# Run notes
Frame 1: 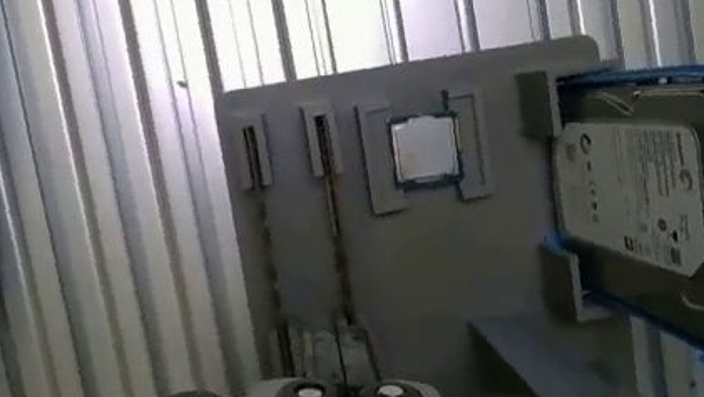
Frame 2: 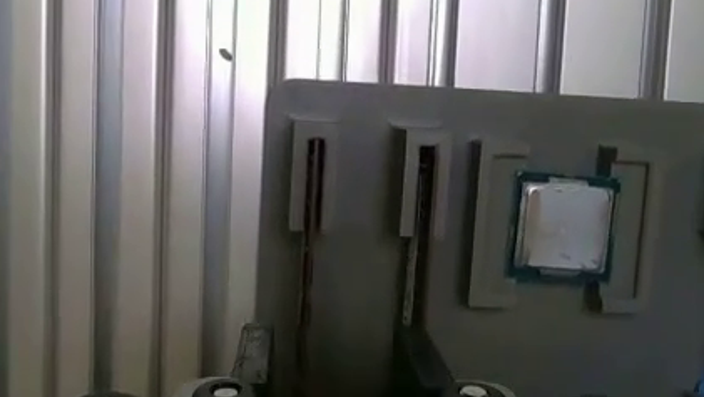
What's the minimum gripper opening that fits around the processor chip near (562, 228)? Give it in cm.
~3.4 centimeters
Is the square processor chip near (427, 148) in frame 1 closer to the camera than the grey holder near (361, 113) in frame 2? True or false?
false
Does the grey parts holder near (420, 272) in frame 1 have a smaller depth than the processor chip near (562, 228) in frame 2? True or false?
false
